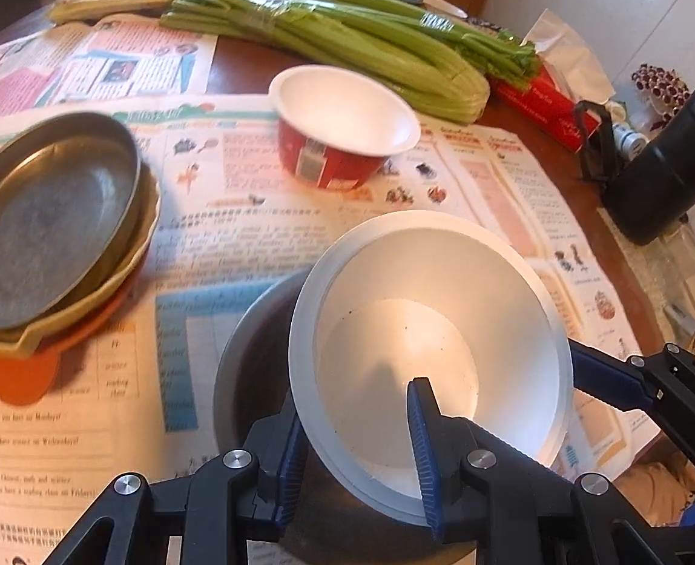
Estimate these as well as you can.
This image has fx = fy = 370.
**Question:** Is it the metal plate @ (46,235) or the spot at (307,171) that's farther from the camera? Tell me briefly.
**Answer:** the spot at (307,171)

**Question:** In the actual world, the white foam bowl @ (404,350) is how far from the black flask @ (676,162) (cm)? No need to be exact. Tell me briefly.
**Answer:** 42 centimeters or so.

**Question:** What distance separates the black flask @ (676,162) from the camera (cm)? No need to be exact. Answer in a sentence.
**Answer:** The camera is 30 centimeters from the black flask @ (676,162).

